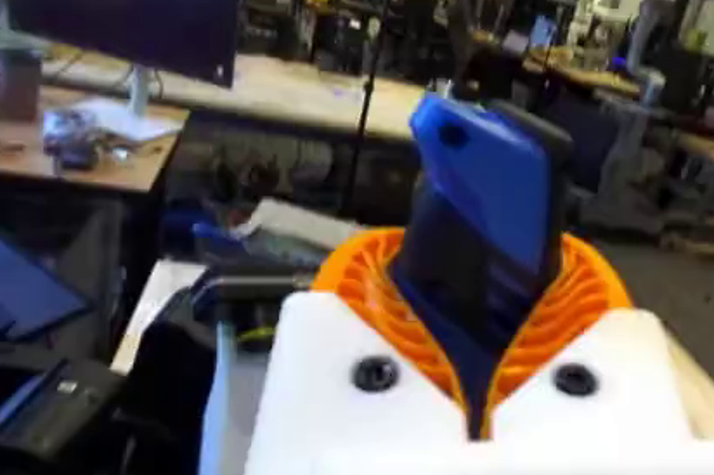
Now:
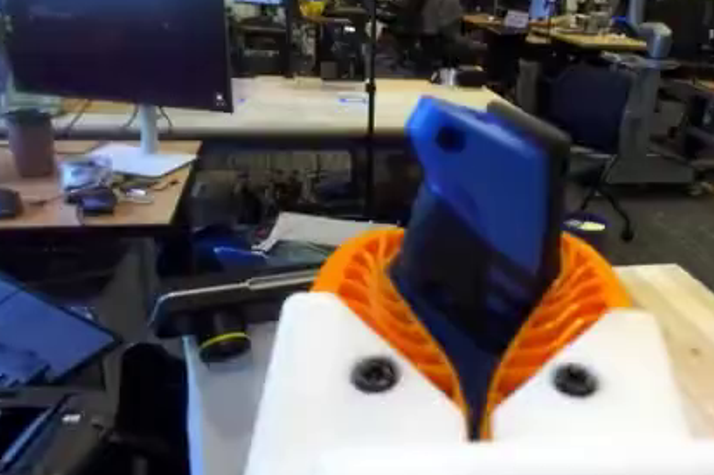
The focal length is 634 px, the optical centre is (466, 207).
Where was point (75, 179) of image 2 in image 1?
[57, 129]
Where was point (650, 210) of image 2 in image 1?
[619, 255]
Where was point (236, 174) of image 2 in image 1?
[214, 150]
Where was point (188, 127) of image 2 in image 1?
[179, 94]
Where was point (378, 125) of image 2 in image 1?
[370, 122]
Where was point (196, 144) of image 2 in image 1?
[185, 113]
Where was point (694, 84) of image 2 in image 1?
[678, 136]
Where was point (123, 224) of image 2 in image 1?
[101, 184]
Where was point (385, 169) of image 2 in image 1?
[368, 169]
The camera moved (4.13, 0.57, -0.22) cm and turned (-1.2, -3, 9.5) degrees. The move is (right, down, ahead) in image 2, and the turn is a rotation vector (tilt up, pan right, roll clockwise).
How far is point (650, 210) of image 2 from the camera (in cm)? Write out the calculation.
Same point in image 1: (619, 255)
Lens distortion: small
With the camera's turn undone = (619, 255) rotated by (1.2, 3, -9.5) degrees = (659, 213)
Parallax in x = 659 − 650 = 9 px, too small to triangulate
Estimated depth ≈ 407.9 cm
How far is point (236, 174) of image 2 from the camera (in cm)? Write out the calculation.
Same point in image 1: (214, 150)
Lens distortion: small
With the camera's turn undone = (214, 150) rotated by (1.2, 3, -9.5) degrees = (244, 177)
Parallax in x = 244 − 236 = 8 px, too small to triangulate
Estimated depth ≈ 312.8 cm
